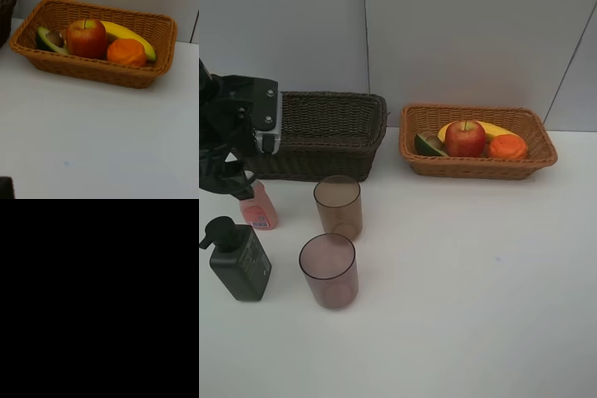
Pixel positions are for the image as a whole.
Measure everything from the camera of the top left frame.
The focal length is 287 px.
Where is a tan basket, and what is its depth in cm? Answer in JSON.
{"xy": [97, 72], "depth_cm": 52.7}
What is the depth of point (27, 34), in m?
0.558
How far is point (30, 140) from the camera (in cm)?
46.4
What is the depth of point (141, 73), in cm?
49.5
